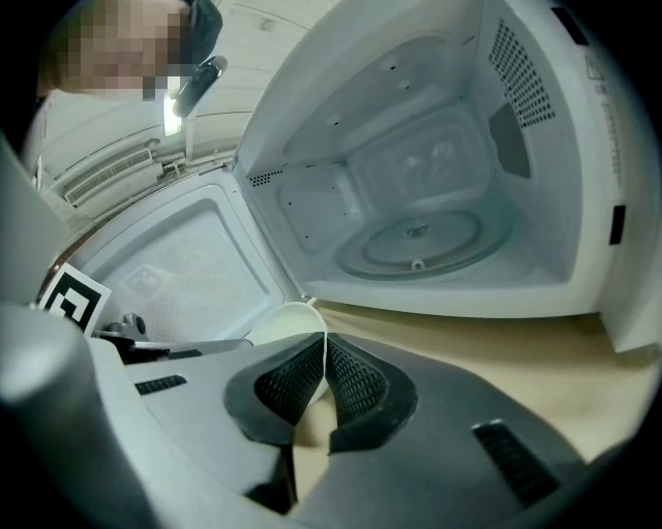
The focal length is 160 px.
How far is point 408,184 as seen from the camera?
0.956 feet

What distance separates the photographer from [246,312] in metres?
0.20

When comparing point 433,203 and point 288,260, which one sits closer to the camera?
point 288,260

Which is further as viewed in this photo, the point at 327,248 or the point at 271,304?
the point at 327,248

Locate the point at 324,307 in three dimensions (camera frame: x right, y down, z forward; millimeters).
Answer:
(-6, 71, 237)

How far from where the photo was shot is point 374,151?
0.29 m

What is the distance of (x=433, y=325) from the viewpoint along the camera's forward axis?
127 millimetres

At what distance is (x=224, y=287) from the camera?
181mm

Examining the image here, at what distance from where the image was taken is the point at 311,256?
252mm

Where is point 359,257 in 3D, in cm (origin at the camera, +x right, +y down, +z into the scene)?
(4.7, -0.6, 23.1)

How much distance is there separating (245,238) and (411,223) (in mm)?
260

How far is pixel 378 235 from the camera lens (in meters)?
0.28

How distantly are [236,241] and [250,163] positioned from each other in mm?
98

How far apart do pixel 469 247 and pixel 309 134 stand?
234 mm

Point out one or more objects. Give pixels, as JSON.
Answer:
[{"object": "glass turntable", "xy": [423, 243]}, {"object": "bowl", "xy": [279, 322]}]

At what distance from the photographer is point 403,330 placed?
0.14 meters

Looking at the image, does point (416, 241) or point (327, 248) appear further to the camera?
point (327, 248)

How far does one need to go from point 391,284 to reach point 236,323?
198 mm
